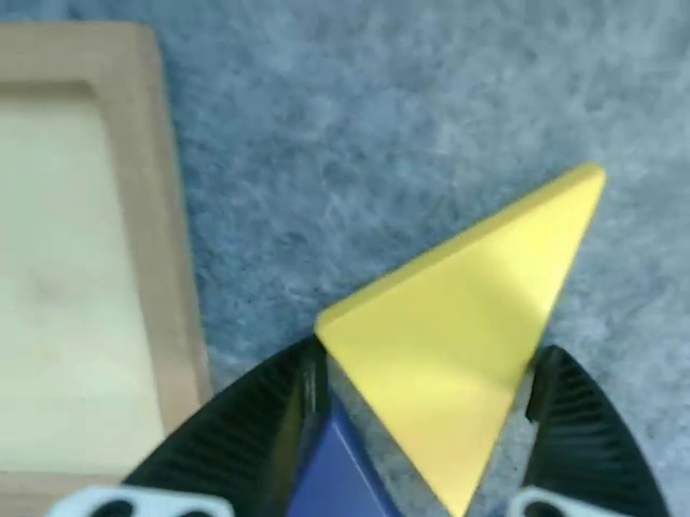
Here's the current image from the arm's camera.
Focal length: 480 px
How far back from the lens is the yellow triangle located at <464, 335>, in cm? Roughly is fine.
11 cm.
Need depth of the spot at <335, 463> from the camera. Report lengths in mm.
124 mm.
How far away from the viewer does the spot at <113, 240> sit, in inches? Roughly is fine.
4 in.
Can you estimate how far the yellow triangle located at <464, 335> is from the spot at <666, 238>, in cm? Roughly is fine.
5 cm.
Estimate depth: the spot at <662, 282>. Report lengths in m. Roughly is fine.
0.11 m.
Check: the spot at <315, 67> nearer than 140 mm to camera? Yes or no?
Yes.
